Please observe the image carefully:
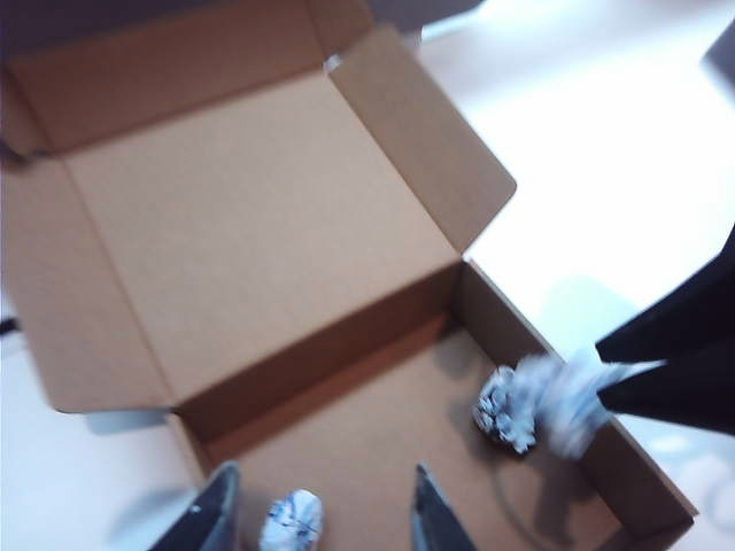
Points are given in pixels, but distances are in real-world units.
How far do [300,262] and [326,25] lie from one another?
7.50 inches

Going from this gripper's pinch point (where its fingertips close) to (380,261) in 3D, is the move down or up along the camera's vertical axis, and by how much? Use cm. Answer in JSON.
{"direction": "up", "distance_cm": 4.8}

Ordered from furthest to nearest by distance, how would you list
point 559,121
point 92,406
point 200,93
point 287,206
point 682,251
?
point 559,121, point 682,251, point 200,93, point 287,206, point 92,406

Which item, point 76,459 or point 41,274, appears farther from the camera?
point 76,459

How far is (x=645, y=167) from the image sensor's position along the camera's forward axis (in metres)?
0.485

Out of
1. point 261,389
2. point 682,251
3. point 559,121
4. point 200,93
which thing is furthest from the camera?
point 559,121

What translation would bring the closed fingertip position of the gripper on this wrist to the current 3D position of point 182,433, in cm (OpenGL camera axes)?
(-9.2, -4.3, -17.6)

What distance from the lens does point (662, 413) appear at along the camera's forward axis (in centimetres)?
18.8

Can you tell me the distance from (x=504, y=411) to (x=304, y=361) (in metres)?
0.128

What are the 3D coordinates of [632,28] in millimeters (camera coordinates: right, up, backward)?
(298, 291, -612)

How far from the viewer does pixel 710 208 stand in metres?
0.461

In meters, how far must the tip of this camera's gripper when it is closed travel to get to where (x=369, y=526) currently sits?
0.236

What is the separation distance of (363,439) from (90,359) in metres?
0.164

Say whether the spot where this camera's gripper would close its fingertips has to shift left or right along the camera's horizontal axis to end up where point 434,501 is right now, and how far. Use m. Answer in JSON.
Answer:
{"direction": "right", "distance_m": 0.019}

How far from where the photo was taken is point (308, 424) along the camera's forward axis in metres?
0.336

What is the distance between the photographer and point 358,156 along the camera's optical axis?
14.43 inches

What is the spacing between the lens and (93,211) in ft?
1.056

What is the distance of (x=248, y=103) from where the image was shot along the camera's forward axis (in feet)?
1.226

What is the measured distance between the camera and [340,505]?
0.310 meters

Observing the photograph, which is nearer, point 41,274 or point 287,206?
point 41,274

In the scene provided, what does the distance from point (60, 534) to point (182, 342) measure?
5.09 inches

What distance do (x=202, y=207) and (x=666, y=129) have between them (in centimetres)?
44.8

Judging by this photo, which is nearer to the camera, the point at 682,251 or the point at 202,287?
the point at 202,287

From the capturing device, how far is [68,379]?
24.9cm

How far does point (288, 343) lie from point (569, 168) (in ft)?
1.048

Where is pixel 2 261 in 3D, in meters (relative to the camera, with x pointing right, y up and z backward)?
(-0.189, 0.008, -0.264)

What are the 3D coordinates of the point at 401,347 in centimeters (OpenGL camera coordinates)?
(1.7, -5.0, -36.9)
